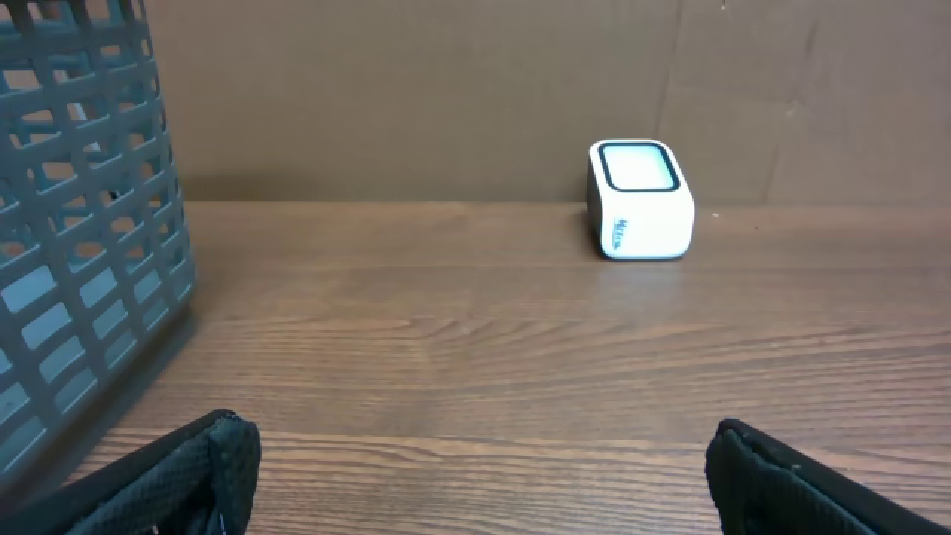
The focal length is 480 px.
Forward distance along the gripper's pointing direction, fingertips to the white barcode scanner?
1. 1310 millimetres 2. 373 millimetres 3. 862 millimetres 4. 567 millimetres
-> 2. 373 millimetres
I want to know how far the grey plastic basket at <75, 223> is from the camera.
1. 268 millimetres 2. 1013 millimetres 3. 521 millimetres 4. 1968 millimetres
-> 1. 268 millimetres
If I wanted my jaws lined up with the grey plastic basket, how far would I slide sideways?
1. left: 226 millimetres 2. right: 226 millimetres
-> 1. left: 226 millimetres
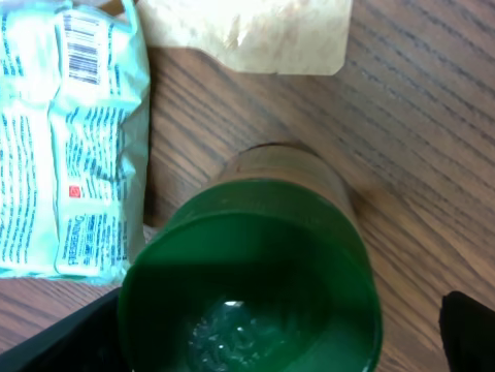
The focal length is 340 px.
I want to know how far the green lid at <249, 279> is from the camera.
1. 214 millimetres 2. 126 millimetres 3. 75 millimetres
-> 3. 75 millimetres
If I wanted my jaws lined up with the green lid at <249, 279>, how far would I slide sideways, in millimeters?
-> Left: 10 millimetres.
